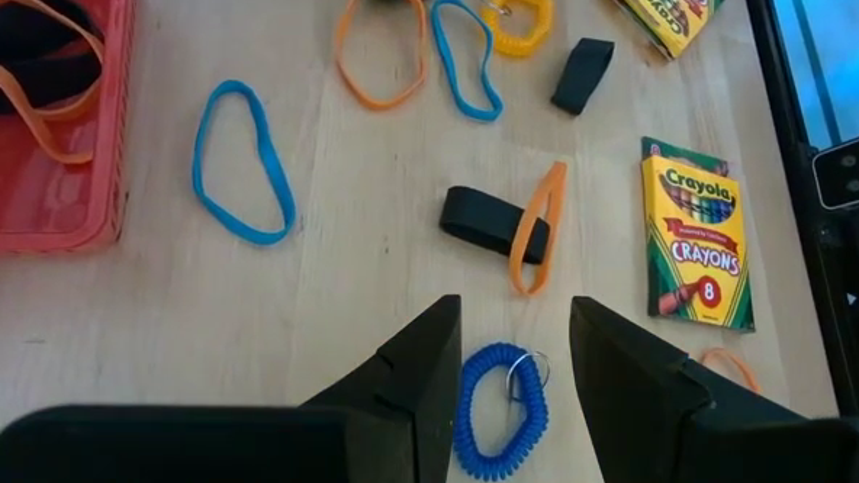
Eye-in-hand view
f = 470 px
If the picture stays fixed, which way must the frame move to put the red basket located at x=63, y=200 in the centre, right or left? Left.
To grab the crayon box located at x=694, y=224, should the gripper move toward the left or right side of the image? Right.
